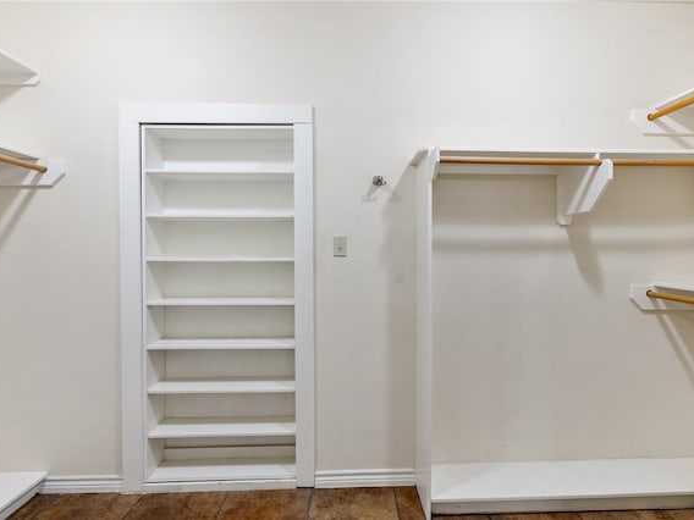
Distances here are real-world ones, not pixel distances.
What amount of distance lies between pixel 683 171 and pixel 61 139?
3048mm

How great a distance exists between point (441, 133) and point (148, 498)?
2228 mm

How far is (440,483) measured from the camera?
197cm

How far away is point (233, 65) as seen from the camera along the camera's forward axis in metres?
2.08

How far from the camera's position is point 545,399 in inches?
84.6

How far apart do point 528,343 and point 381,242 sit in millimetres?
897

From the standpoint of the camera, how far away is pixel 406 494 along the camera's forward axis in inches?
80.0

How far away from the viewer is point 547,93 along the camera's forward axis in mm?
2107

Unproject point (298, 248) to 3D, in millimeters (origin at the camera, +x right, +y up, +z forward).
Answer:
(-230, 55, 2060)

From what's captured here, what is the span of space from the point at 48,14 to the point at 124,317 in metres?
1.48

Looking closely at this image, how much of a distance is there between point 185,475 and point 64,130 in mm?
1758

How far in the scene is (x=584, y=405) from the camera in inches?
84.8

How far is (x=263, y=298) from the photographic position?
7.14ft

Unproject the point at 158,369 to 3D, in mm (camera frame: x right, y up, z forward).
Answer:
(-944, -547, 2164)

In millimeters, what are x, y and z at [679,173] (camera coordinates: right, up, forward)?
(1672, 432, 2134)

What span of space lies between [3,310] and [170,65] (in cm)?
142

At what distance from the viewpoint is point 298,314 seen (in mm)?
2064

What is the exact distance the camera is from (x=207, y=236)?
2.18 metres
